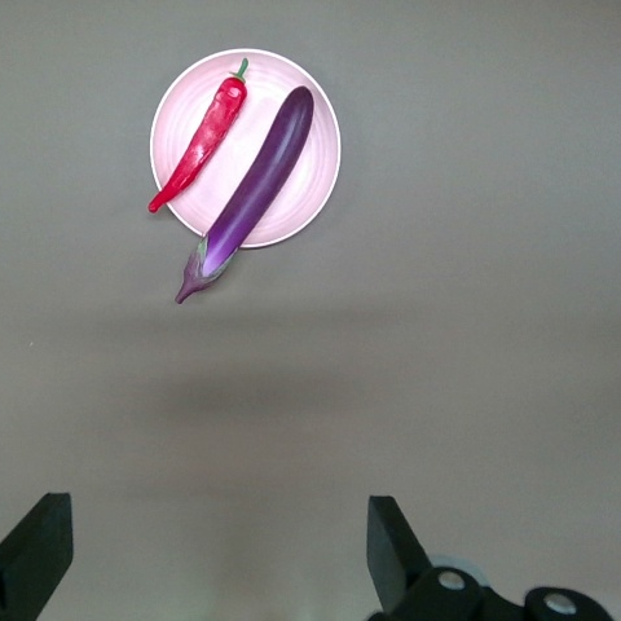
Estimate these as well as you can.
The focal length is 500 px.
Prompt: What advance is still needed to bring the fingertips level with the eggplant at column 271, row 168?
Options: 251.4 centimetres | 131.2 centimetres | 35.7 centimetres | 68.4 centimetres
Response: 35.7 centimetres

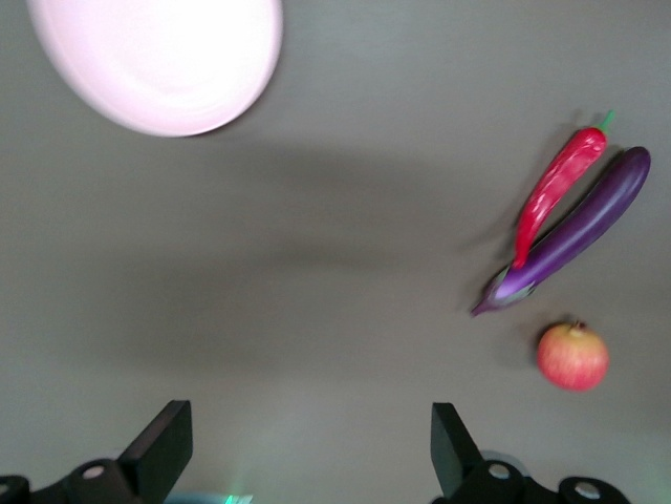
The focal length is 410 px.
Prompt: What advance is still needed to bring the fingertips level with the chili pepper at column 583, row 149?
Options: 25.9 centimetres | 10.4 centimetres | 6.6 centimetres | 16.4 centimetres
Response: 25.9 centimetres

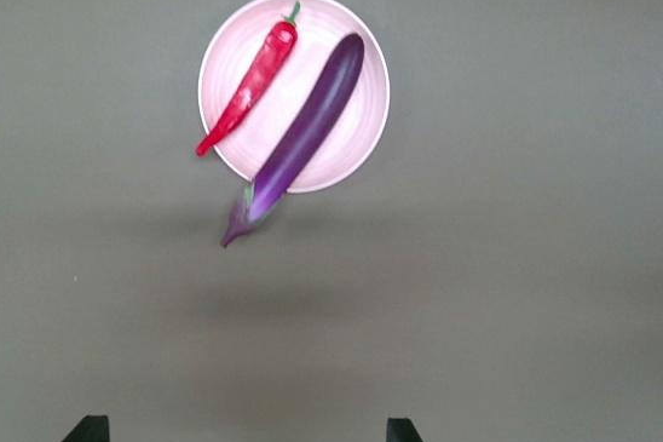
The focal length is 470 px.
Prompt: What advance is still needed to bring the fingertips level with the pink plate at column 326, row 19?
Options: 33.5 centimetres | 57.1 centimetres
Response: 33.5 centimetres

